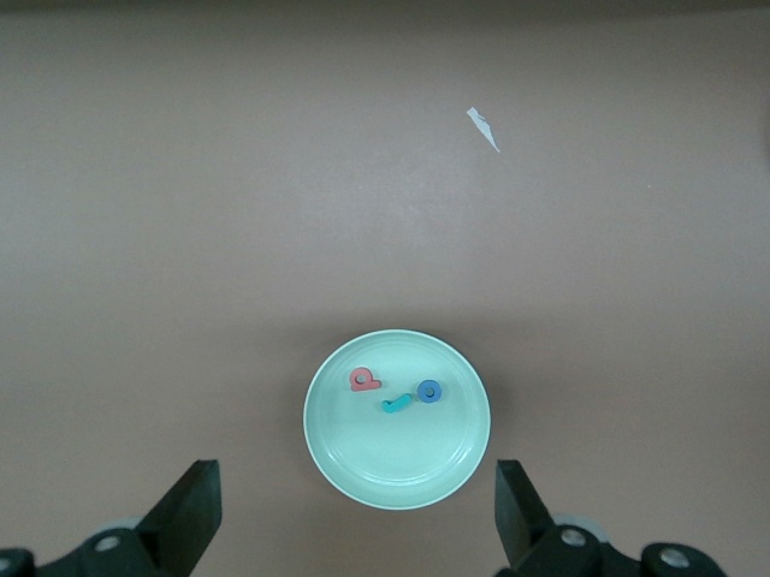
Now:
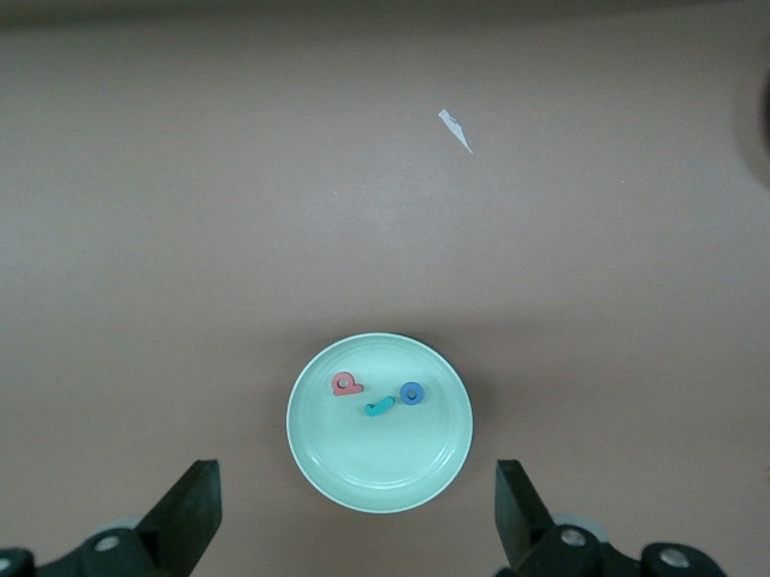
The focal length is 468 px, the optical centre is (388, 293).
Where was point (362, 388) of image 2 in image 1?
[380, 385]
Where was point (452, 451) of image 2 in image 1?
[469, 449]
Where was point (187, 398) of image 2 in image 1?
[202, 390]
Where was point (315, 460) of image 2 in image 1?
[331, 456]
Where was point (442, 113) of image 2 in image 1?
[470, 111]
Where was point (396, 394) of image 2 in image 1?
[414, 392]
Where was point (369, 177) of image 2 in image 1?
[395, 172]
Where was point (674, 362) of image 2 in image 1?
[691, 367]
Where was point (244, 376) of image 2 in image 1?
[261, 370]
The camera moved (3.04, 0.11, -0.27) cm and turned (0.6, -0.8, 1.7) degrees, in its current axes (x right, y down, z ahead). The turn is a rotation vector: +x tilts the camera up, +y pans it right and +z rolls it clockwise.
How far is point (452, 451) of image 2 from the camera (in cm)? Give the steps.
Same point in image 1: (469, 449)
Lens distortion: small
With the camera's turn undone = (469, 449) rotated by (-0.6, 0.8, -1.7) degrees = (481, 452)
Parallax in x = 481 - 452 = 29 px
Pixels from centre = 481 - 388 = 93 px
Depth = (focal length * move right - pixels from centre * move ahead) / parallax = (468 * 3.04 - 93 * (-0.27)) / 29 = (1422.72 - (-25.11)) / 29 = 1447.83 / 29 = 49.9 cm
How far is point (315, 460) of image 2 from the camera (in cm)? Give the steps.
Same point in image 1: (331, 456)
Lens distortion: small
With the camera's turn undone = (331, 456) rotated by (-0.6, 0.8, -1.7) degrees = (342, 463)
Parallax in x = 342 - 315 = 27 px
Pixels from centre = 342 - 388 = -46 px
Depth = (focal length * move right - pixels from centre * move ahead) / parallax = (468 * 3.04 - (-46) * (-0.27)) / 27 = (1422.72 - 12.42) / 27 = 1410.3 / 27 = 52.2 cm
